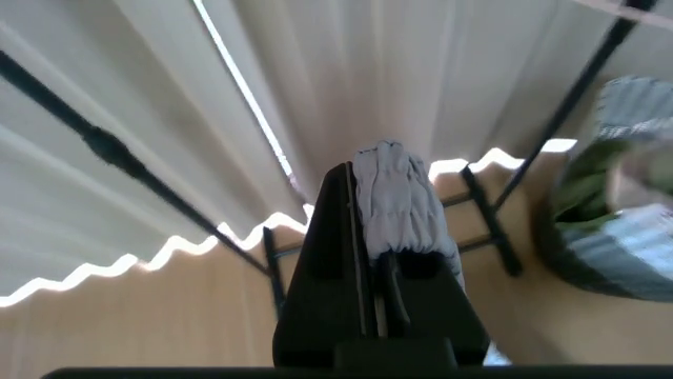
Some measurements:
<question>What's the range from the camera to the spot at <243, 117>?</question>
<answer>~69.3 cm</answer>
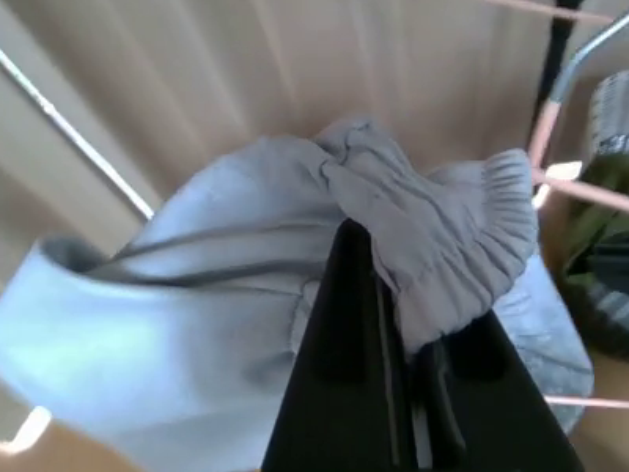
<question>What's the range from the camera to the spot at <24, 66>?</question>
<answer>~54.2 cm</answer>
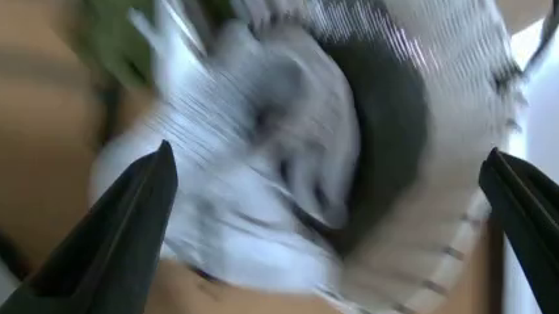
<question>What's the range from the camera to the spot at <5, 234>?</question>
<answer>~64.6 cm</answer>
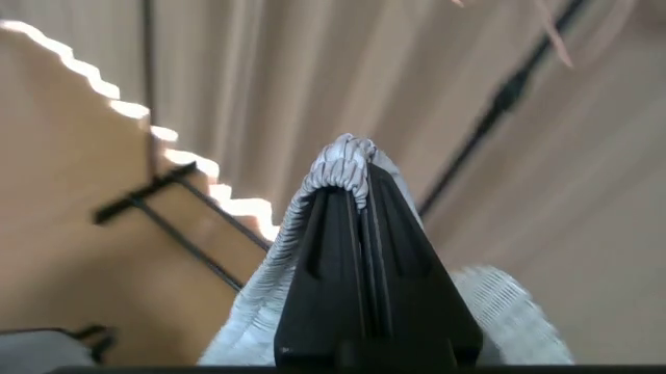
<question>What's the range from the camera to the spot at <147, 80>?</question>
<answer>~103.2 cm</answer>
